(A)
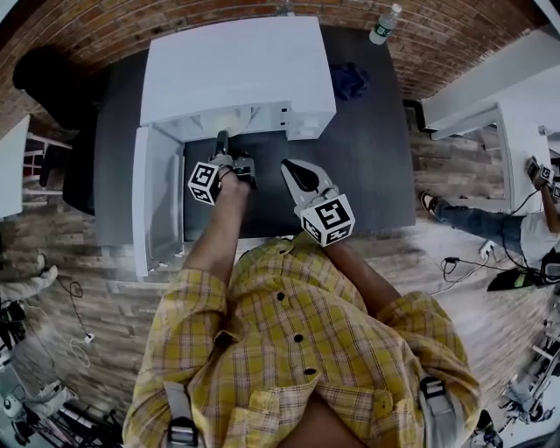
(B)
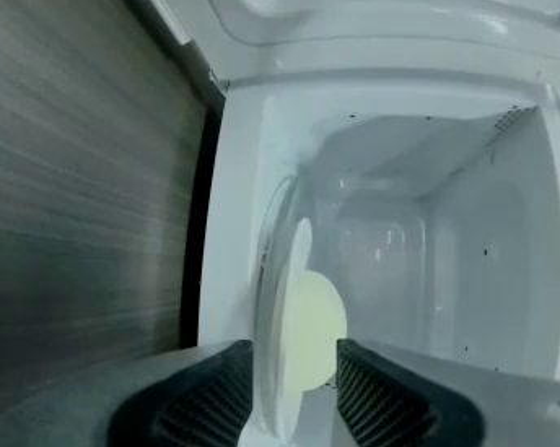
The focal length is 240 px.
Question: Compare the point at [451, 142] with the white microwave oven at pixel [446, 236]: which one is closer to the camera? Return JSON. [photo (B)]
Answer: {"result": "point at [451, 142]"}

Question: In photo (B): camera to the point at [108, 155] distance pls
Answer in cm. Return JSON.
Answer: {"result_cm": 9.2}

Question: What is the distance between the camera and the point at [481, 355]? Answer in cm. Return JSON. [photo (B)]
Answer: {"result_cm": 18.0}

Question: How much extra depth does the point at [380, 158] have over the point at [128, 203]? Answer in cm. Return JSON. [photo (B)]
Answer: {"result_cm": 16.1}

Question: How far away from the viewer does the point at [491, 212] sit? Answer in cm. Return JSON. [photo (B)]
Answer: {"result_cm": 17.6}

